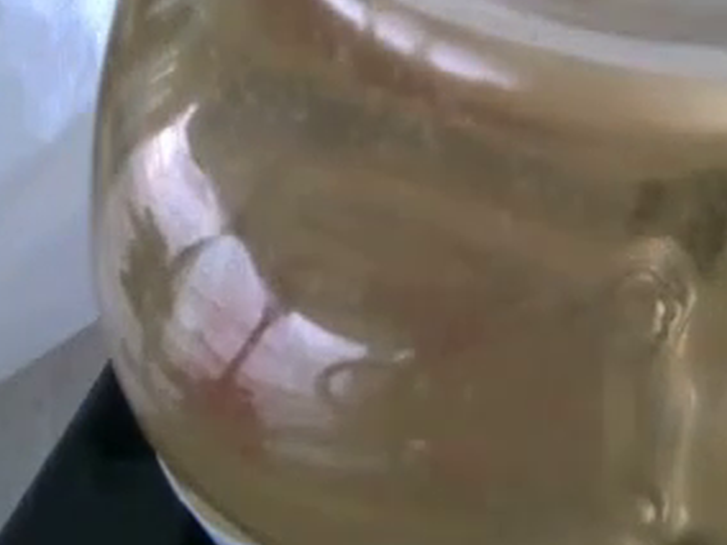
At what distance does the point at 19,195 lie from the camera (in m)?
0.23

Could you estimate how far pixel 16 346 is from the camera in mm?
234

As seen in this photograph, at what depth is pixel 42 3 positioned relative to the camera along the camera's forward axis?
0.23m

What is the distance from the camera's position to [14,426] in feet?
0.76

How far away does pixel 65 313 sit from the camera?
237 millimetres

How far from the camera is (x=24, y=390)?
235 millimetres
